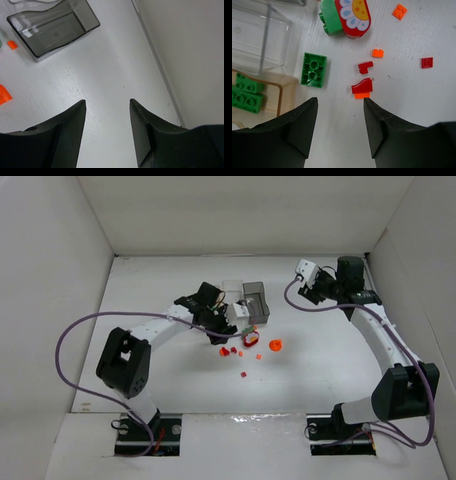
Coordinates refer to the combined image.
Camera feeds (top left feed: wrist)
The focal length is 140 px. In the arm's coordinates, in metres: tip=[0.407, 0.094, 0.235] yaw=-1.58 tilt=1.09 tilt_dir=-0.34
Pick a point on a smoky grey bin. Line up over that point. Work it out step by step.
Smoky grey bin: at (52, 24)
Spot straight below the gripper: (63, 102)
Error right in the picture ≈ -0.035 m
Error up in the picture ≈ 0.181 m
Picture right, in the arm's axes = (cos(yaw), sin(yaw)) = (cos(-1.58), sin(-1.58)) = (-0.009, -1.000)
Picture up, in the arm's axes = (-sin(yaw), cos(yaw)) = (1.000, -0.009)
Move = error right × picture right + error up × picture up = -0.035 × (-0.009, -1.000) + 0.181 × (1.000, -0.009) = (0.181, 0.033) m
Goal = tip + move = (0.407, 0.094) + (0.181, 0.033) = (0.588, 0.127) m
Distance to move = √(0.181² + 0.033²) = 0.184 m
Lined up already (within 0.02 m)? 0.184 ≥ 0.02, so no
